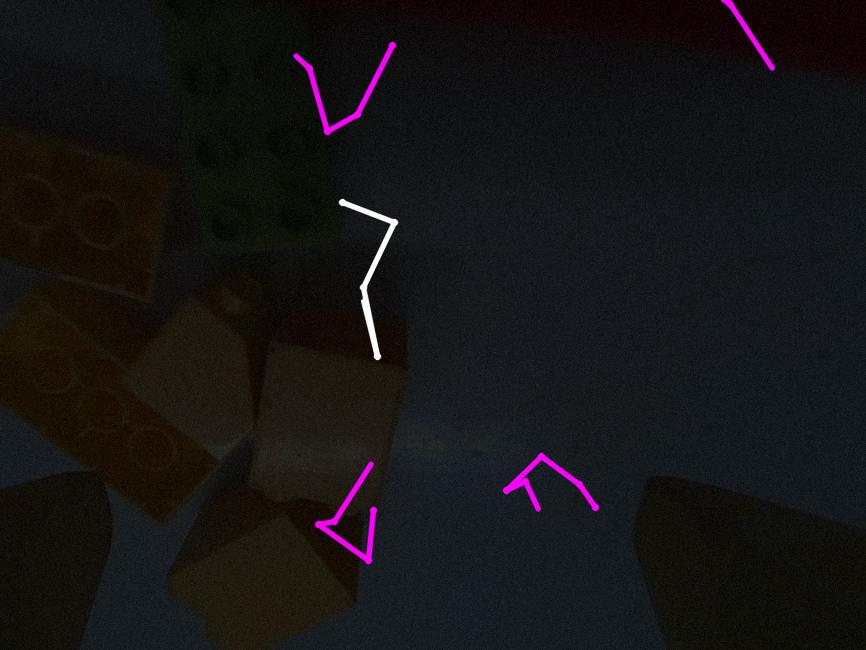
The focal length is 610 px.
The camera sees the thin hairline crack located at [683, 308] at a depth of 6 inches.
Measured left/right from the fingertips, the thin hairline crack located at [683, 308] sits 3 inches right.
